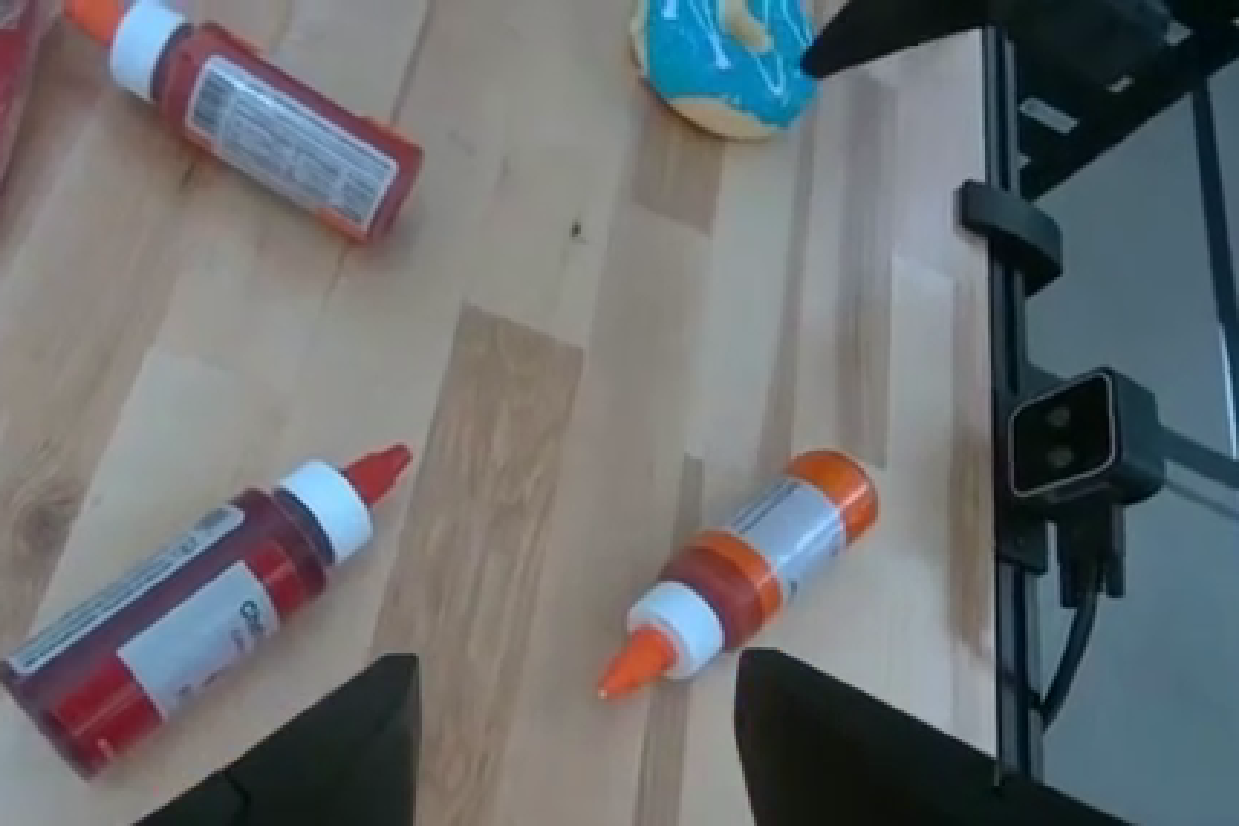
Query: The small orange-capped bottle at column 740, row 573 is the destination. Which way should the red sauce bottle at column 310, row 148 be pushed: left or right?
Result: Right.
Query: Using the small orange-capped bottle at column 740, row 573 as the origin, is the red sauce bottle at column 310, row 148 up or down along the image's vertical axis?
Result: Up.
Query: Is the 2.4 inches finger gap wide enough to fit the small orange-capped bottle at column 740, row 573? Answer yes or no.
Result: Yes.
